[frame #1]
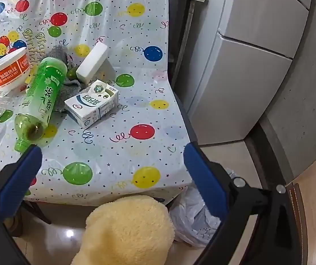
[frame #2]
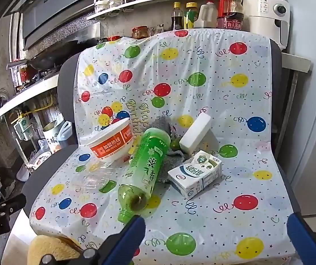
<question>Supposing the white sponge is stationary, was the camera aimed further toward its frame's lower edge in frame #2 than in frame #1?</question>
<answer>no</answer>
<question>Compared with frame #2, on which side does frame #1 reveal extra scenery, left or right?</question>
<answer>right</answer>
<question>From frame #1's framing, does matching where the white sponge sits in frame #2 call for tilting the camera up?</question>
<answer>yes</answer>
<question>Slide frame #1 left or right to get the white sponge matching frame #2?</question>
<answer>right</answer>
